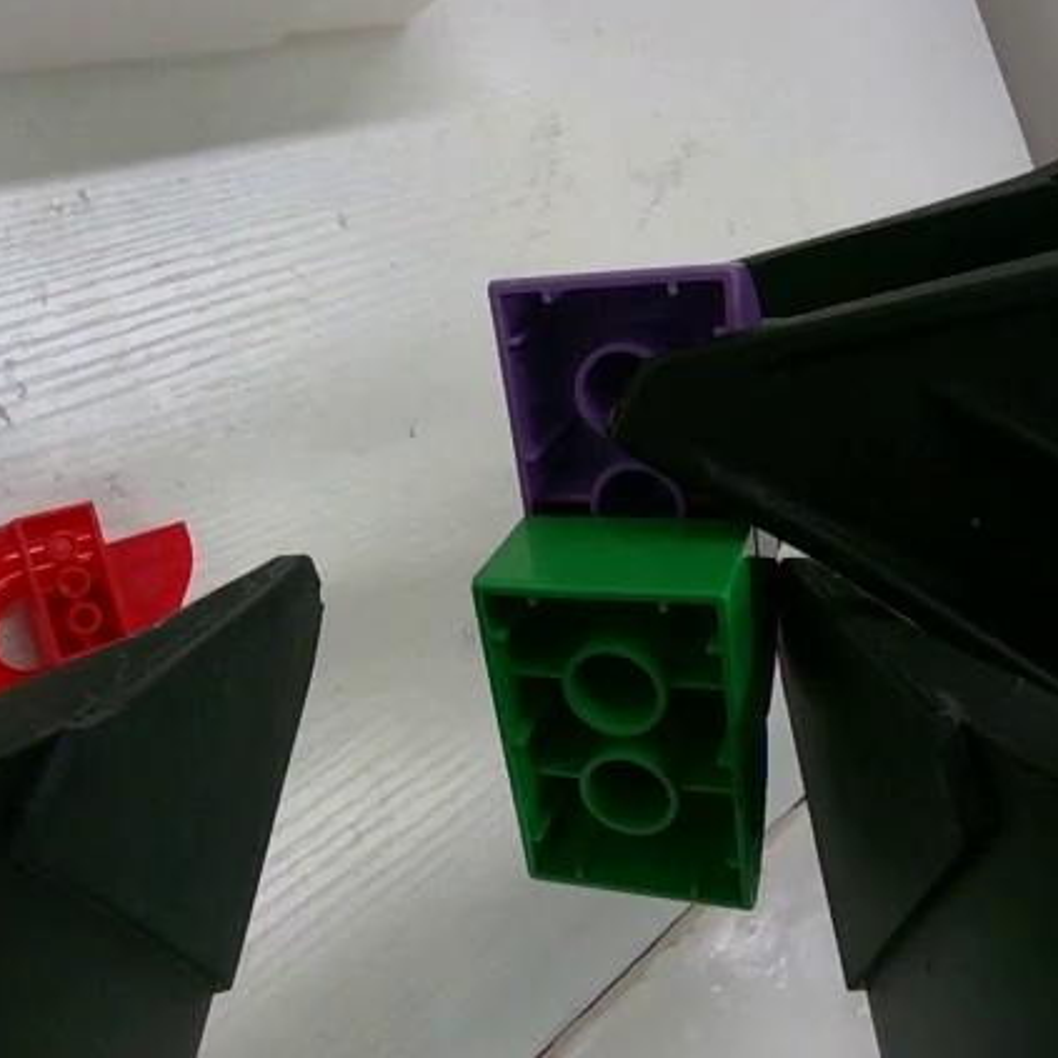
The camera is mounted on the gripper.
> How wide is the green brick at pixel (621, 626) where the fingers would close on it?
~0.036 m
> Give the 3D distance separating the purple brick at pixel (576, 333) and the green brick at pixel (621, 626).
~0.038 m
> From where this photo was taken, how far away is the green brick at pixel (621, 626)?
~0.125 m
